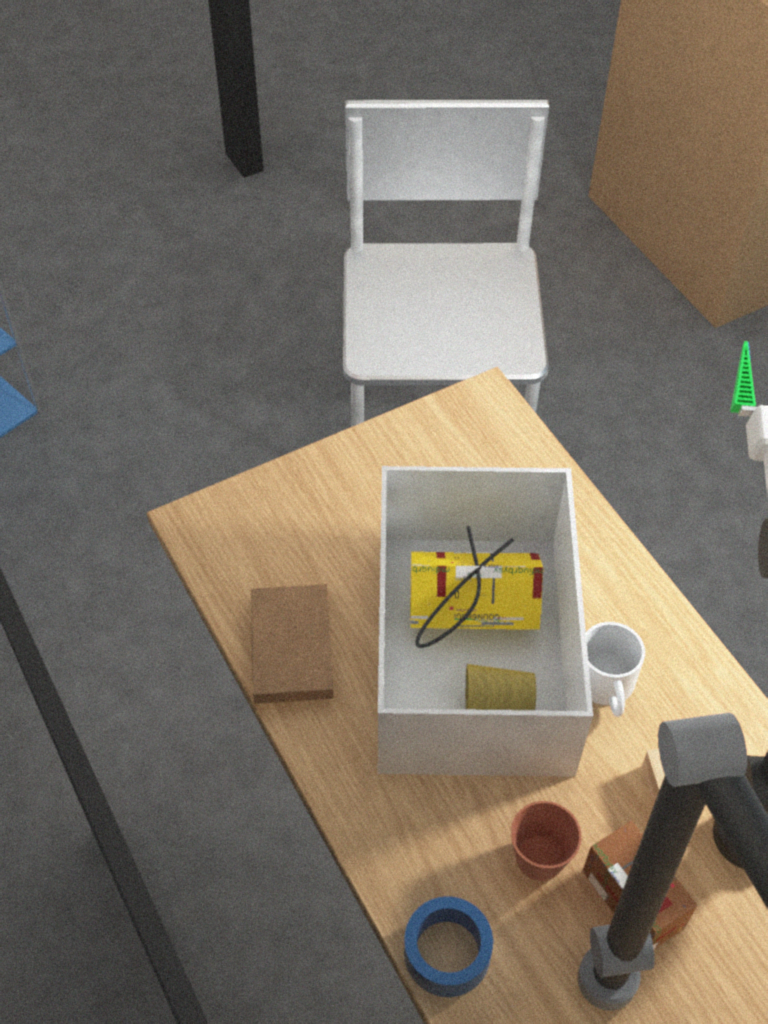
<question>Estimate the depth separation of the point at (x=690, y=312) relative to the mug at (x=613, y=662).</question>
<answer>By about 1.72 metres.</answer>
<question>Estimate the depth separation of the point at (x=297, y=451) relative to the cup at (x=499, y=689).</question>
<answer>By about 0.32 metres.</answer>
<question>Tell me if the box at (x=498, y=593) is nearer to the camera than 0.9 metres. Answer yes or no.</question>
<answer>No</answer>
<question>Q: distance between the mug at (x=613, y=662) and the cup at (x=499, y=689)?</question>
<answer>They're about 0.19 metres apart.</answer>
